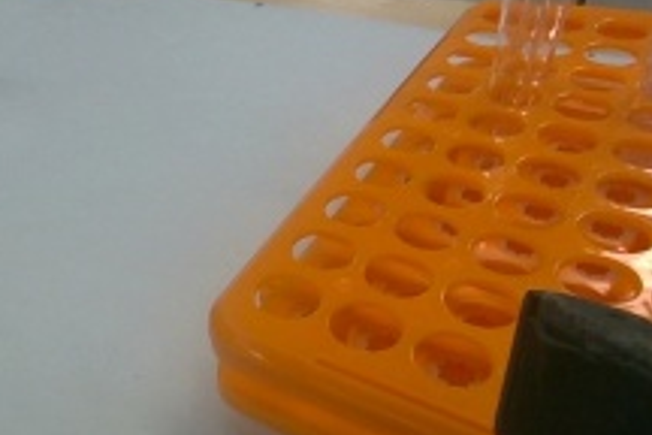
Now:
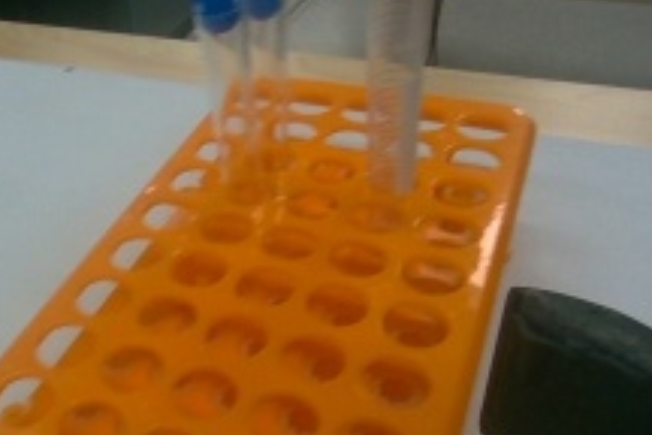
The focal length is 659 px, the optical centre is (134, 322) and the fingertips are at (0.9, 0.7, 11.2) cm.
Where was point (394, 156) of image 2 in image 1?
out of view
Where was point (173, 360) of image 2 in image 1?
[467, 228]
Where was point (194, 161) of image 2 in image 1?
[446, 68]
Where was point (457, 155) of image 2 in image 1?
out of view
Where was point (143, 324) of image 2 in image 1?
[428, 197]
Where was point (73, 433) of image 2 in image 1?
[381, 278]
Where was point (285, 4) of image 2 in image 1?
out of view
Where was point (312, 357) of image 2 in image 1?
[615, 232]
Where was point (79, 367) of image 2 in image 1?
[373, 226]
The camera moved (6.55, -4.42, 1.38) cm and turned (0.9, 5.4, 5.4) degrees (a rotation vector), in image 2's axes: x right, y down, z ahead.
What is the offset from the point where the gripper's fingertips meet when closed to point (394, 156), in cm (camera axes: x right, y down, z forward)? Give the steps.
In image 1: out of view, so can't triangulate
Depth by eye ≈ 21.7 cm
Right of the camera = (x - centre x) * depth / focal length = (394 - 134) * 21.7 / 659 = 8.6 cm
Down from the camera = (y - centre y) * depth / focal length = (156 - 322) * 21.7 / 659 = -5.5 cm
From the fingertips = (right, down, depth) - fingertips = (8.6, -5.5, 21.7) - (0.9, 0.7, 11.2) = (7.7, -6.2, 10.5) cm
If I closed now, would that point be between the fingertips? no
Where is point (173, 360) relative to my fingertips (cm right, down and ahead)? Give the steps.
In image 1: (467, 228)
Lens distortion: small
With the camera's turn undone = (467, 228) rotated by (-0.9, -5.4, -5.4) degrees = (383, 215)
Shift in x = 383 - 173 = 210 px
Pixels from centre = 383 - 134 = 249 px
Depth = (focal length * move right - pixels from centre * move ahead) / shift = (659 * 6.55 - 249 * 1.38) / 210 = (4316.45 - 343.62) / 210 = 3972.83 / 210 = 18.9 cm
Right of the camera = (x - centre x) * depth / focal length = (173 - 134) * 18.9 / 659 = 1.1 cm
Down from the camera = (y - centre y) * depth / focal length = (360 - 322) * 18.9 / 659 = 1.1 cm
From the fingertips = (right, down, depth) - fingertips = (1.1, 1.1, 18.9) - (0.9, 0.7, 11.2) = (0.2, 0.4, 7.7) cm
If I closed now, would that point be between the fingertips? no
